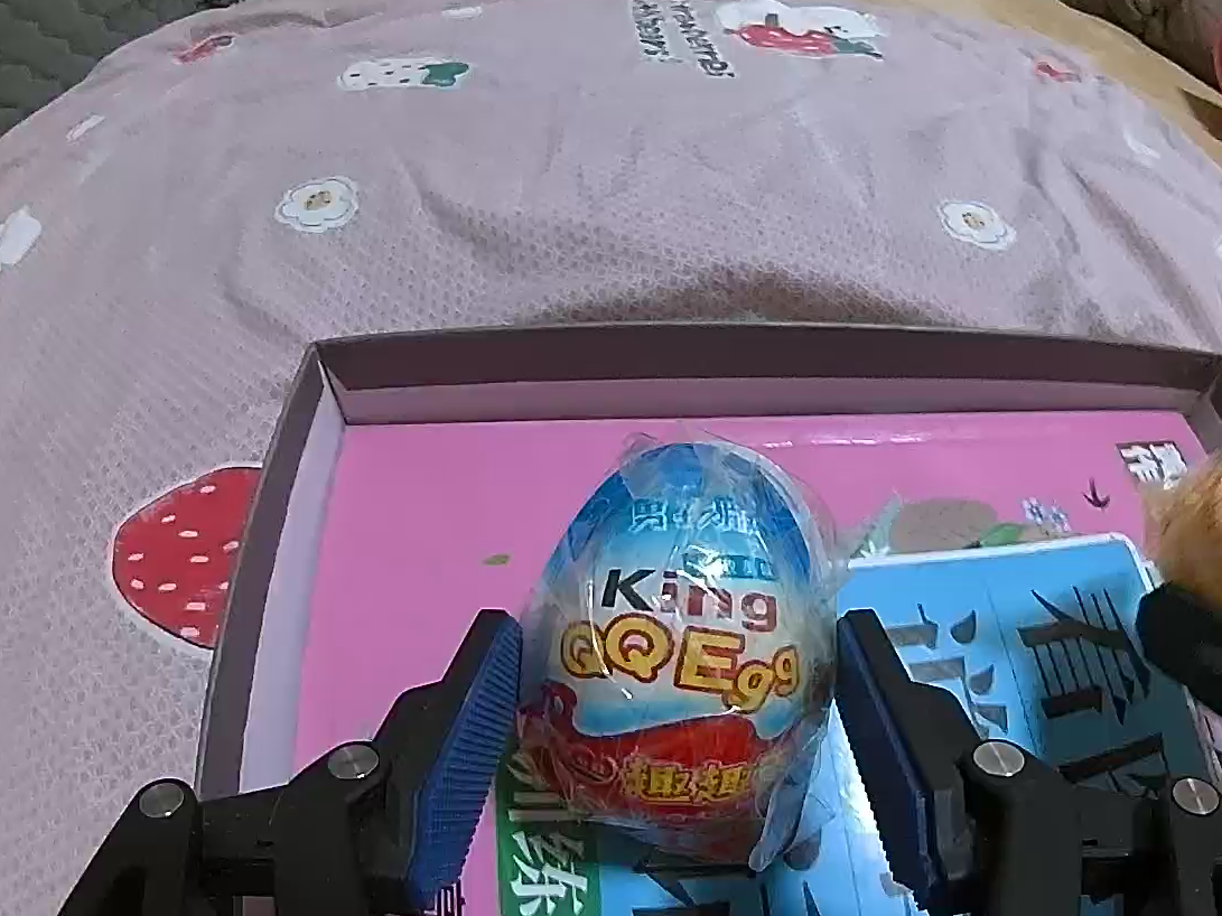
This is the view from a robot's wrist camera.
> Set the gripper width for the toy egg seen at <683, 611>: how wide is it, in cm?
5.0 centimetres or so.
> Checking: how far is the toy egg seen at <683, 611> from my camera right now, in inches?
3.8 inches from the camera.
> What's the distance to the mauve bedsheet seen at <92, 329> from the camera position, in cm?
Maybe 18.9 centimetres.
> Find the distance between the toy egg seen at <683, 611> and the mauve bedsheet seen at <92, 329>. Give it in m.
About 0.253 metres.
